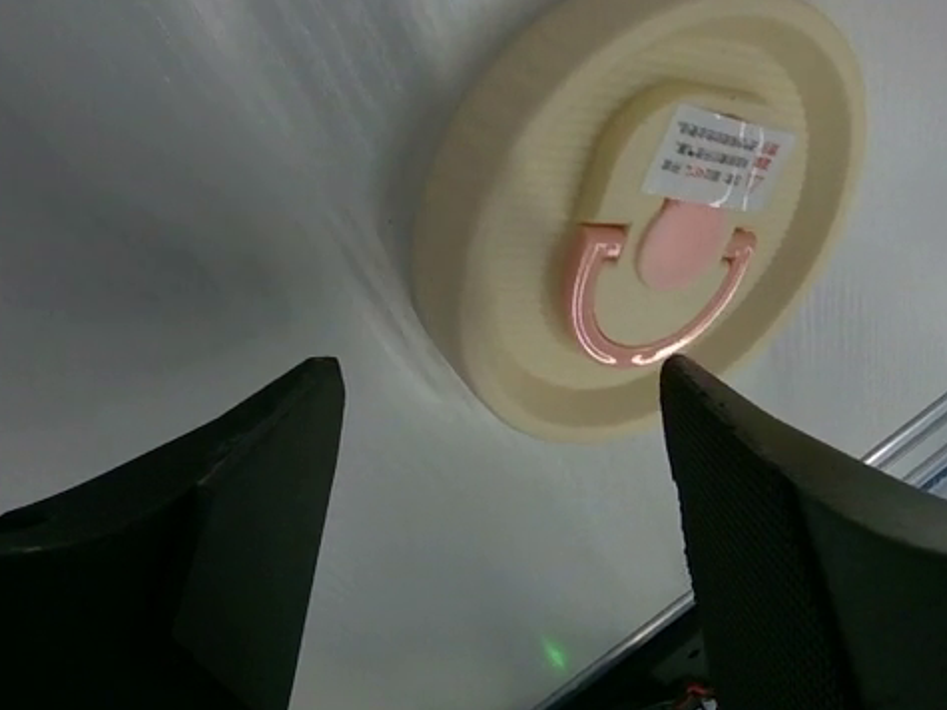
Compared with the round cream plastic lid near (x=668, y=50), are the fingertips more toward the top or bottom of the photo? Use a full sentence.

The fingertips are closer to the bottom edge than the round cream plastic lid near (x=668, y=50).

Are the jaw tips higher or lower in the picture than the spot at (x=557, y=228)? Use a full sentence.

The jaw tips are lower in the picture.

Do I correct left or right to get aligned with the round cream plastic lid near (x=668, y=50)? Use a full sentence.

Relative to the end effector, the round cream plastic lid near (x=668, y=50) falls on the right.

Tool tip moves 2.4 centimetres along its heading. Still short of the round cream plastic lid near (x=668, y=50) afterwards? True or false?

true

